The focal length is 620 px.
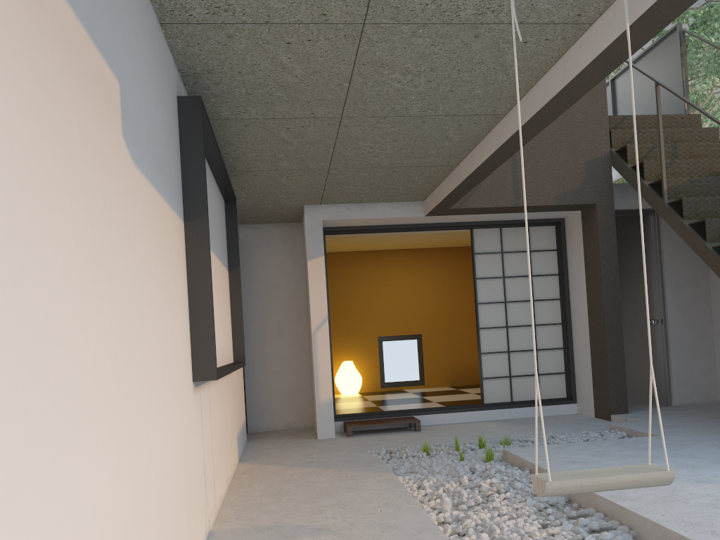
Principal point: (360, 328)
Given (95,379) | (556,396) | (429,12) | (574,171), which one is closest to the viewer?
(95,379)

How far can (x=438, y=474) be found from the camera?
4.10 meters

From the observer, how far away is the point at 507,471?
3.93m

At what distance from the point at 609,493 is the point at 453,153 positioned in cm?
254

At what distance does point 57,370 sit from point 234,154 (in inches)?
128

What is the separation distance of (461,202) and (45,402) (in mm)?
4977

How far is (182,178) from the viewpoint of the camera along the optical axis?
2775mm

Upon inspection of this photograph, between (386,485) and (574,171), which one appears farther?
(574,171)

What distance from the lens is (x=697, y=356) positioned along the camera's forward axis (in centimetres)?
623

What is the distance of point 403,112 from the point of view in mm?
3557

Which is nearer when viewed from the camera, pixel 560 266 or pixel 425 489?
pixel 425 489

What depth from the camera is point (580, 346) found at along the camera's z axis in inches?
248

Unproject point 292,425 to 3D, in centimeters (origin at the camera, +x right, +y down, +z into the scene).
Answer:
(-71, 102, 655)

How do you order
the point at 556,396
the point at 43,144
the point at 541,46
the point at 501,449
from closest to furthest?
1. the point at 43,144
2. the point at 541,46
3. the point at 501,449
4. the point at 556,396

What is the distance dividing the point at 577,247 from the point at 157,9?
4.90 meters

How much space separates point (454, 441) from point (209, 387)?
2151 millimetres

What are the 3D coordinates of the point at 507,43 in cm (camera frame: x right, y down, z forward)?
(66, -128, 279)

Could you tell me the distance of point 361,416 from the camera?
243 inches

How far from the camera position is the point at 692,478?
3.28 metres

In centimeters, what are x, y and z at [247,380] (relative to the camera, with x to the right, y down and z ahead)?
(-118, 54, 650)

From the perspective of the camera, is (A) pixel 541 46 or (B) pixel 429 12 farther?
(A) pixel 541 46

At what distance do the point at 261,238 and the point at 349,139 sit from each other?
2763 millimetres

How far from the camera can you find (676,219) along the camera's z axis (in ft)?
16.2
